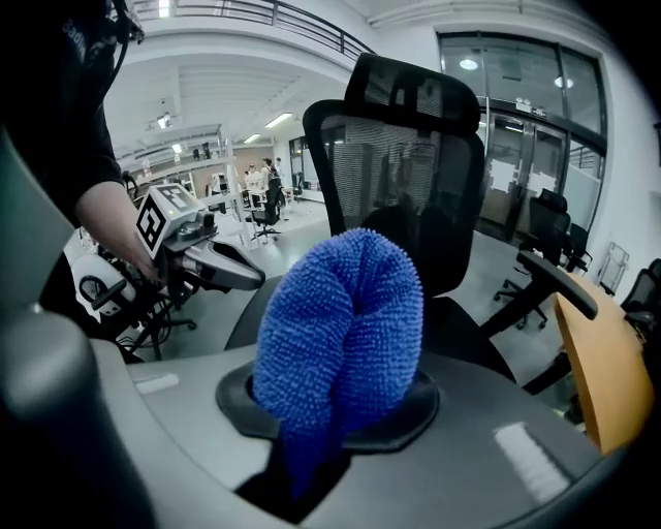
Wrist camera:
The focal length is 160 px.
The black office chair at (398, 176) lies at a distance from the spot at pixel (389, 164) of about 3 cm.
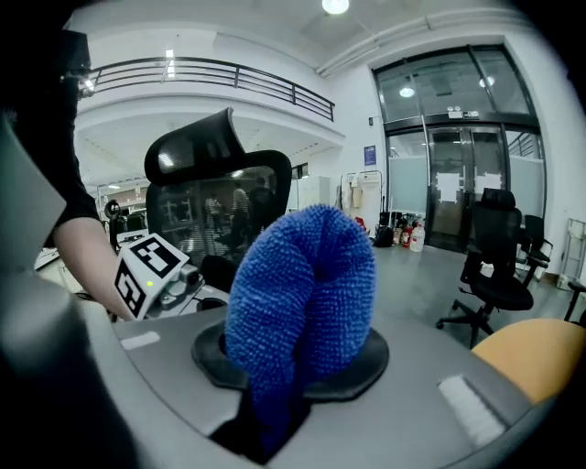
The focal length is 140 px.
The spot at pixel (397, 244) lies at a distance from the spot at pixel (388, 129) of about 256 cm.
